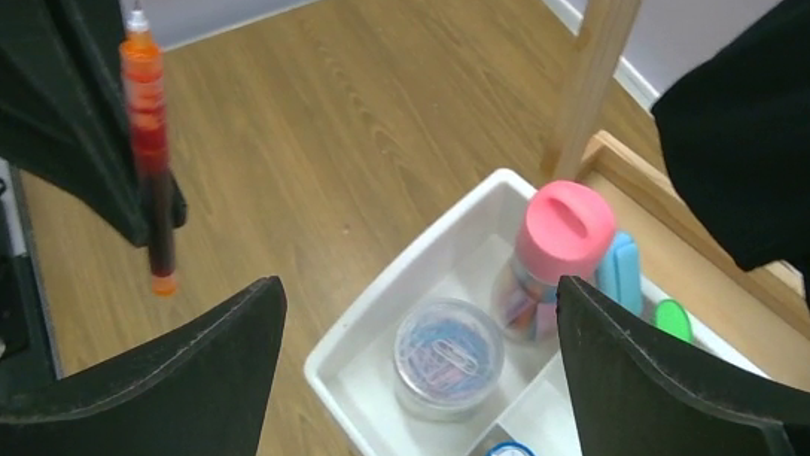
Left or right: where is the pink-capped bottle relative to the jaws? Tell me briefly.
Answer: Relative to my fingers, the pink-capped bottle is on my right.
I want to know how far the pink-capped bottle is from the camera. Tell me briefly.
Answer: Along the camera's viewing axis, the pink-capped bottle is 26.3 centimetres out.
